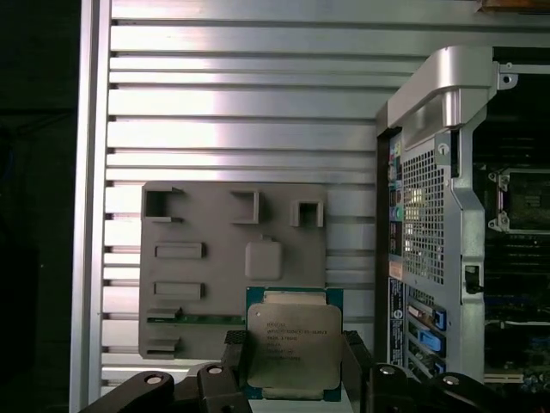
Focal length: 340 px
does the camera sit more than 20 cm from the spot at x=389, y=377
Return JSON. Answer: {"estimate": false}
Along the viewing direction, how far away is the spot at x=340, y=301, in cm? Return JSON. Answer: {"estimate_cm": 16.0}
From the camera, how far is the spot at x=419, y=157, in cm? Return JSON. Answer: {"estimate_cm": 31.5}
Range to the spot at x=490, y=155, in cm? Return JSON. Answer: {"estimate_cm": 38.9}
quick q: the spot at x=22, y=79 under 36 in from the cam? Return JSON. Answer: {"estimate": false}
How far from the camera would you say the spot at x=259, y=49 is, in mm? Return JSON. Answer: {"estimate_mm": 417}
